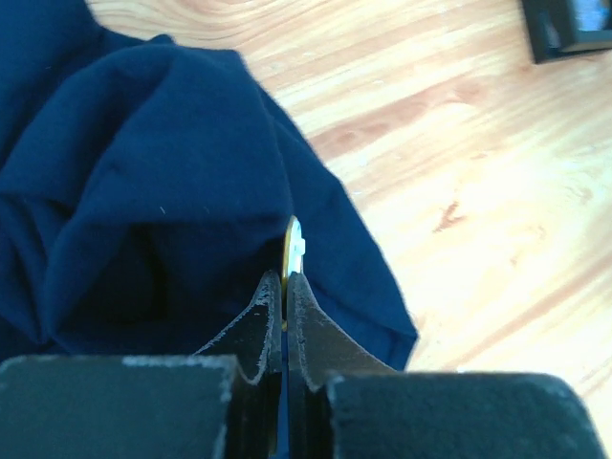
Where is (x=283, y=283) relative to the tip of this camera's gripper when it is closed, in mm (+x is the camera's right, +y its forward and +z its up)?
(0, -18, 2)

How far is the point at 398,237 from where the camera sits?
221 mm

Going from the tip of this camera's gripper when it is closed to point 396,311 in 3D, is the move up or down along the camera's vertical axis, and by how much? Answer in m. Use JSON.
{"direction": "down", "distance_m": 0.020}

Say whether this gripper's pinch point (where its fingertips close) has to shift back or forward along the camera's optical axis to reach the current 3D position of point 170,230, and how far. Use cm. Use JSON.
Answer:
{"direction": "back", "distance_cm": 2.3}

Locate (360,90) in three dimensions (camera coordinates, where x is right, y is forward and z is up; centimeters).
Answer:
(2.8, 21.7, 7.2)

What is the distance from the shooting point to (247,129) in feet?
0.34

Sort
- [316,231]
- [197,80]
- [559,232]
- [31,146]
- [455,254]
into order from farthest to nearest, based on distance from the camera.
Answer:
[559,232], [455,254], [316,231], [31,146], [197,80]

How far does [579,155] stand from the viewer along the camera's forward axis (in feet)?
0.89

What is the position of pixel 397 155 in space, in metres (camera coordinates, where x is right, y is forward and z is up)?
(0.048, 0.223, 0.040)

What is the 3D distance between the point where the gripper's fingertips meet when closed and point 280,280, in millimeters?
15

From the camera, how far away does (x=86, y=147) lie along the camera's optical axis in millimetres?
130

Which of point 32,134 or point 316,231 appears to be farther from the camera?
point 316,231

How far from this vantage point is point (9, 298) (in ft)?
0.44

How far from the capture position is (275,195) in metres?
0.10

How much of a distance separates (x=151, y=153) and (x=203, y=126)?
0.01 metres

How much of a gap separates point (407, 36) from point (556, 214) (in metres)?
0.14

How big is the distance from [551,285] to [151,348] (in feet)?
0.78

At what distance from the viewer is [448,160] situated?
9.24 inches

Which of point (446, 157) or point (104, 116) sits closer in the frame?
point (104, 116)

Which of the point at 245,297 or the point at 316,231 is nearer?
the point at 245,297

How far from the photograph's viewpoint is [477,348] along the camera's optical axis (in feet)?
0.78

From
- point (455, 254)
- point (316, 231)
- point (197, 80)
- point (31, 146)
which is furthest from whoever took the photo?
point (455, 254)

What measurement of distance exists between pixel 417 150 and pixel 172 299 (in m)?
0.15

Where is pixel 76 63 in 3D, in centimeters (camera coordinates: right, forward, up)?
(-8.8, 15.3, 6.3)

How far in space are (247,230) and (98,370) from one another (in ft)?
0.30

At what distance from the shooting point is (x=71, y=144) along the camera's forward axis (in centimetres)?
12.8

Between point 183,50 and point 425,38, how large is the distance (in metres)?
0.17
